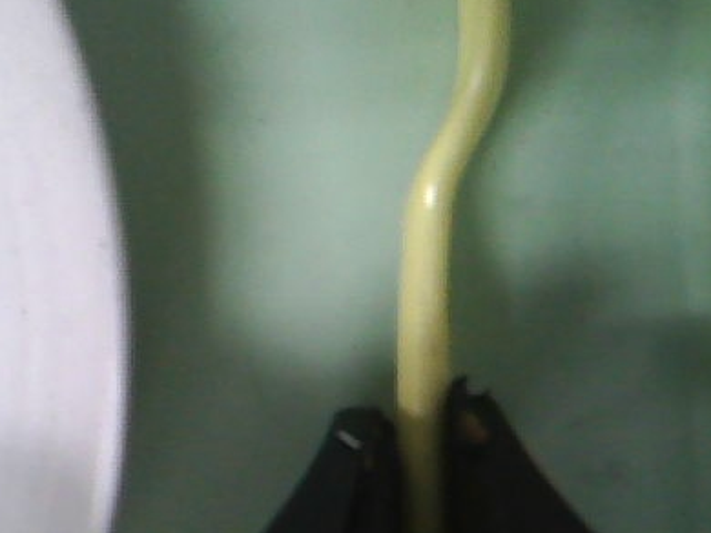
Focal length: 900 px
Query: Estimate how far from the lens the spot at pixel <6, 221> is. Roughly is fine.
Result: roughly 12cm
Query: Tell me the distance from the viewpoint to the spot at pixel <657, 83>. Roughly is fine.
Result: roughly 13cm
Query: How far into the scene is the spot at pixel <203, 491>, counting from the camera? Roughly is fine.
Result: roughly 14cm
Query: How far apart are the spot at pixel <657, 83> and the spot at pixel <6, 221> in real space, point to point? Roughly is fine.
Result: roughly 9cm
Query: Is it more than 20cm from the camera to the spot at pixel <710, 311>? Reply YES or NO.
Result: NO
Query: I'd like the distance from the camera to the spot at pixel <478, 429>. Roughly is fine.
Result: roughly 10cm
